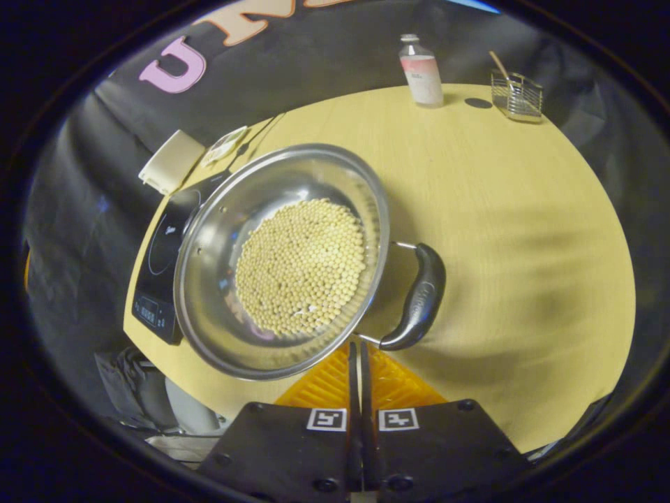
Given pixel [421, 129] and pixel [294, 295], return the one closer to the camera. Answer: Pixel [294, 295].
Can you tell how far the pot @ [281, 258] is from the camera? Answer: 250 mm.
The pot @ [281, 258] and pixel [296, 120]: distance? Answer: 422 mm.
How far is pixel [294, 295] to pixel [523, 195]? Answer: 285 mm.
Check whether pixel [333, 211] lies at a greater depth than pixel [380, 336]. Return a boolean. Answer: True
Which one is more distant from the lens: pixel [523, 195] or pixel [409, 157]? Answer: Pixel [409, 157].
